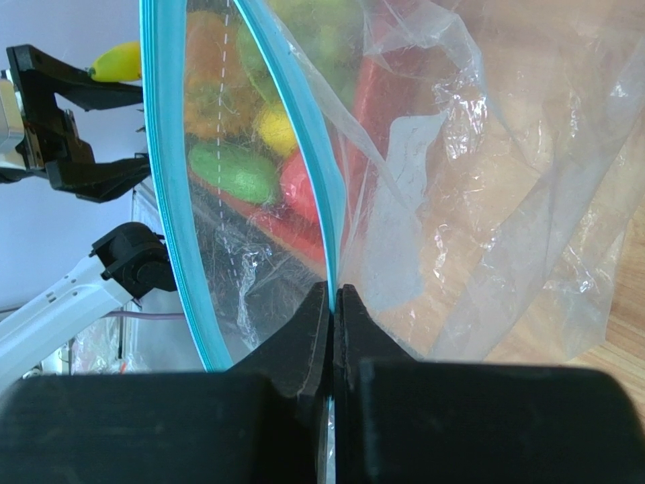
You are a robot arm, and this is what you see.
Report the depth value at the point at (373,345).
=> 0.089 m
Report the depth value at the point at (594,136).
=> 0.265 m
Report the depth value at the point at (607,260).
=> 0.271 m
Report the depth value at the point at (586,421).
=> 0.031 m
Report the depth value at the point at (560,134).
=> 0.279 m
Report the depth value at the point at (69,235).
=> 0.808 m
